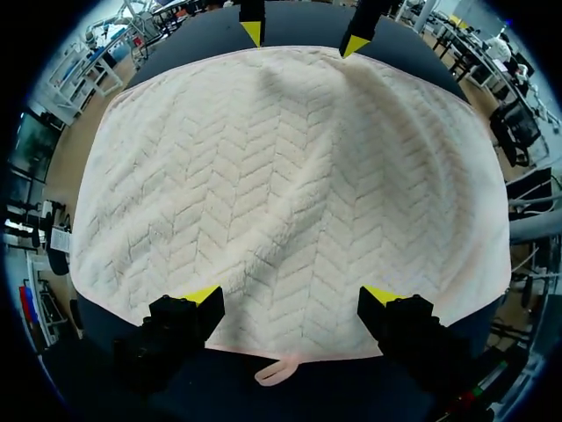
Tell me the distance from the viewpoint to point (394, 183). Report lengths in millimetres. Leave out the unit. 141
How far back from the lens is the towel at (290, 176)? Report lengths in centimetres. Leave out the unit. 14.1
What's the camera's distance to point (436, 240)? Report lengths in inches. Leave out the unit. 5.3
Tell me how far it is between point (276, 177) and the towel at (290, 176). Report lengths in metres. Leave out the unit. 0.011
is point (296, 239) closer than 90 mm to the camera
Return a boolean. false
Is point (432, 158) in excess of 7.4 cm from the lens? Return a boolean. true
